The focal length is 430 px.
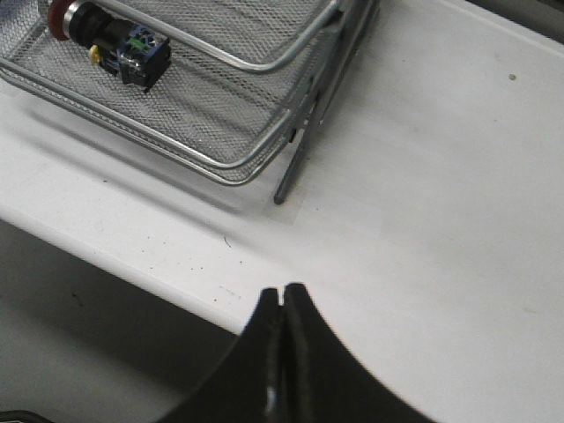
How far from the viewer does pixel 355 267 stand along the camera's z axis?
373 millimetres

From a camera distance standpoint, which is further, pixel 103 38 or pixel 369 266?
pixel 369 266

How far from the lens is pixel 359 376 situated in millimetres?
71

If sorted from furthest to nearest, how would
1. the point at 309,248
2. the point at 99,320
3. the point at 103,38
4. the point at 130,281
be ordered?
the point at 99,320 → the point at 309,248 → the point at 130,281 → the point at 103,38

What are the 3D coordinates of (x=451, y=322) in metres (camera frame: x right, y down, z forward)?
(0.144, 0.101, 0.365)

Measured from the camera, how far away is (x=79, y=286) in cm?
101.2

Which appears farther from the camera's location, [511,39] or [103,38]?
[511,39]

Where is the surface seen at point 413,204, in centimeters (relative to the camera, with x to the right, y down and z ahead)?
(12.6, 0.2, 40.8)

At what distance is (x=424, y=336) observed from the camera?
35.7 centimetres

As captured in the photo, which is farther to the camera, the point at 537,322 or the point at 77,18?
the point at 537,322

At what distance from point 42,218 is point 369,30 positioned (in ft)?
1.26

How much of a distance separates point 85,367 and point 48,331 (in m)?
0.12

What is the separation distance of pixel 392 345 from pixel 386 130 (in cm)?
20.7

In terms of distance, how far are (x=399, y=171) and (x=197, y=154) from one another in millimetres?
203

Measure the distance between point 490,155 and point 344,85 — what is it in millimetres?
165

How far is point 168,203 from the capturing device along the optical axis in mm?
372

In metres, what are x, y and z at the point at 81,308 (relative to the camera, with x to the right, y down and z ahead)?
(-0.449, 0.244, 0.993)

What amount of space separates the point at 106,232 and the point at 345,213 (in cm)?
20.4

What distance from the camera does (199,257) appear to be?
0.36m

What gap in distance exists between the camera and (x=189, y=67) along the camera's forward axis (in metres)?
0.42

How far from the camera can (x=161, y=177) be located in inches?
14.97

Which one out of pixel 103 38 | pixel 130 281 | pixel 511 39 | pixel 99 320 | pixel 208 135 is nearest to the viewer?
pixel 103 38

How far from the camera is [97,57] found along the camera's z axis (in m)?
0.28
